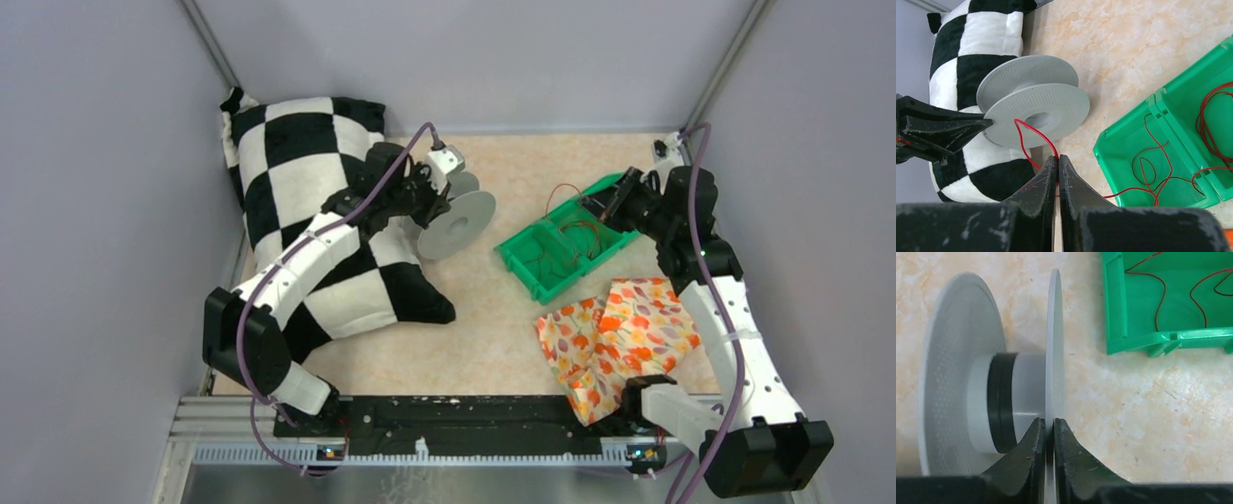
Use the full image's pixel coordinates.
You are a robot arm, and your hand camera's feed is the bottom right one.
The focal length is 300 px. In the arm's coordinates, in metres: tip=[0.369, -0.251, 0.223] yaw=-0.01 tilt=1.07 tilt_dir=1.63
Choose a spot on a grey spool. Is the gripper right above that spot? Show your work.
Grey spool: pixel (954, 382)
Where the gripper would land: (1070, 438)
Error right in the image ≈ -0.057 m
Error up in the image ≈ 0.025 m
Image right, in the arm's axes = (cos(yaw), sin(yaw)) = (cos(-0.01), sin(-0.01)) = (1.000, -0.010)
Image up, in the arm's axes = (-sin(yaw), cos(yaw)) = (0.010, 1.000)
Move = error right * image right + error up * image up = -0.057 * (1.000, -0.010) + 0.025 * (0.010, 1.000) = (-0.057, 0.026) m
Goal = tip + move = (0.369, -0.251) + (-0.057, 0.026) = (0.312, -0.225) m
Length of the move = sqrt((-0.057)^2 + 0.026^2) = 0.063 m
Lined up (within 0.02 m)? 0.063 >= 0.02, so no
